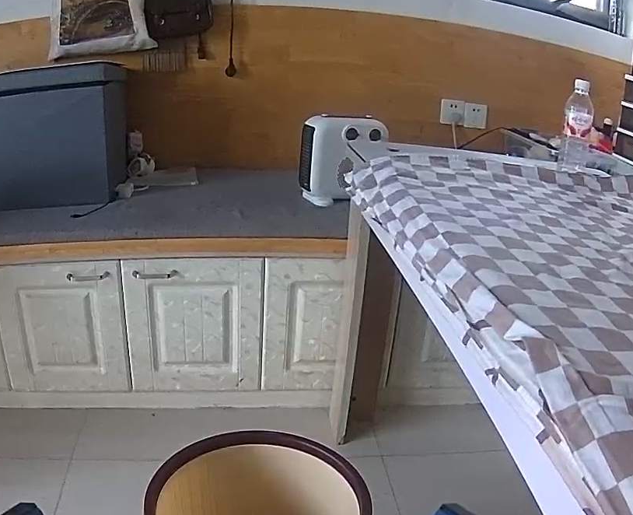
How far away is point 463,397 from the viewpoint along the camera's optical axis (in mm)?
1625

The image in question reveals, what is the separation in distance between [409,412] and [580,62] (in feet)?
4.651

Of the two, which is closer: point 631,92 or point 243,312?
point 243,312

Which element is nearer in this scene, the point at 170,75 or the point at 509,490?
the point at 509,490

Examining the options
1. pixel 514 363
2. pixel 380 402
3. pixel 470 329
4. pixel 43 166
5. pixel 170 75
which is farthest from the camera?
pixel 170 75

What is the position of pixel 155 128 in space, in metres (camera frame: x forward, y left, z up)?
(1.780, 0.496, 0.424)

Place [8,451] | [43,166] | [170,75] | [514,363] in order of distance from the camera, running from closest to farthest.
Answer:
[514,363] < [8,451] < [43,166] < [170,75]

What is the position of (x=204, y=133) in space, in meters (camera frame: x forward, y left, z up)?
(1.816, 0.348, 0.406)

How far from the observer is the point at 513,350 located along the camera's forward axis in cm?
46.6

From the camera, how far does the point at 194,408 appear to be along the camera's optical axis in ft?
5.003

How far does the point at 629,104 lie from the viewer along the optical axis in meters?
1.664

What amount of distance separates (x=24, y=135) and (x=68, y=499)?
3.070ft

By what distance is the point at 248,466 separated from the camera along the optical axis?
689 mm

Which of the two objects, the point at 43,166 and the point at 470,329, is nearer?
the point at 470,329

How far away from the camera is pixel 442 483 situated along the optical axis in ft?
4.357

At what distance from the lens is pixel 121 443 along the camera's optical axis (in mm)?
1362

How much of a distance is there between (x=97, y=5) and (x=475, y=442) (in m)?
1.641

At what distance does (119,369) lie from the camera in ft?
4.758

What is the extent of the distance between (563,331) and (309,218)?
1.000 meters

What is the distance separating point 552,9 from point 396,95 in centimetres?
71.2

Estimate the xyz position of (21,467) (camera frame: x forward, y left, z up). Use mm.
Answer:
(1232, 729, -501)

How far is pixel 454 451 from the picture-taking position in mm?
1449

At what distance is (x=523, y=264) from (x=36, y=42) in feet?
5.386
